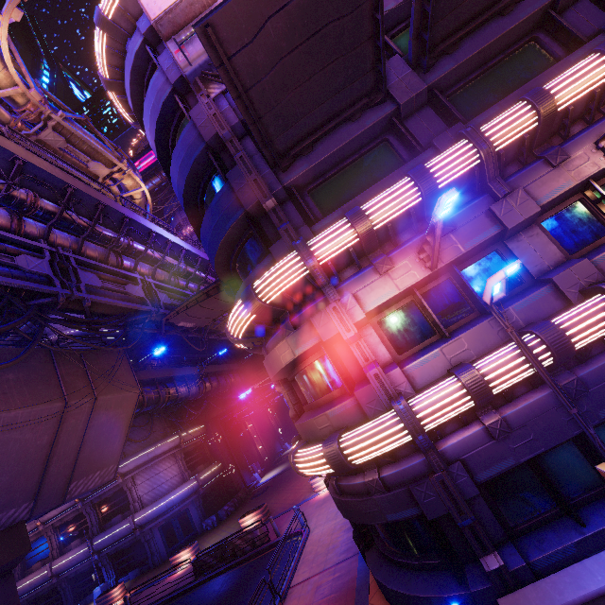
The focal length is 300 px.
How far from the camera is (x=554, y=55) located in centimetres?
870

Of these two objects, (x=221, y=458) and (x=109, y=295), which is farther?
(x=221, y=458)

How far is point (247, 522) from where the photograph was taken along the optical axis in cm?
2170

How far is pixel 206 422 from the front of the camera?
36.0m

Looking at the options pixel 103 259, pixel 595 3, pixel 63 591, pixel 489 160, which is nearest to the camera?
pixel 489 160

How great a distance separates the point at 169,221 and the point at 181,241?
35085 mm

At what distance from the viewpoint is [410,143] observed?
8891mm

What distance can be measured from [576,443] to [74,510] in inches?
1575

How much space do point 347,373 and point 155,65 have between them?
1452 centimetres

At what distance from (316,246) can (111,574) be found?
120ft

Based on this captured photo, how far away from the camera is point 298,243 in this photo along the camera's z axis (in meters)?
8.02

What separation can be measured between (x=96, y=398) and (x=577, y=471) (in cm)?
1799

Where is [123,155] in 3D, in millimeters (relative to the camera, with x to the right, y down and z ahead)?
(-11779, -9666, 19891)

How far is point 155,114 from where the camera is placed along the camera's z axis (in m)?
11.8

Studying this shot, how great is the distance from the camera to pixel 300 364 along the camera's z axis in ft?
31.1

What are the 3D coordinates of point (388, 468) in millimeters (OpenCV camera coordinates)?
(2176, 4220, 7695)

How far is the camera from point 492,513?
23.4 feet

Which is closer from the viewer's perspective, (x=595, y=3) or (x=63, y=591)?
(x=595, y=3)

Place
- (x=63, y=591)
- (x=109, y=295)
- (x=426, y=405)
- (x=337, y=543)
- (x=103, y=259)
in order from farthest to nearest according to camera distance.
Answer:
1. (x=63, y=591)
2. (x=103, y=259)
3. (x=109, y=295)
4. (x=337, y=543)
5. (x=426, y=405)

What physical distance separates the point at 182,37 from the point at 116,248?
35.5ft

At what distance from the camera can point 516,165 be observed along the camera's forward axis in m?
8.02

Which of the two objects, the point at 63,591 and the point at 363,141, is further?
the point at 63,591

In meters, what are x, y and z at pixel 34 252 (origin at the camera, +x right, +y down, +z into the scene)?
(-10.88, -2.01, 12.28)
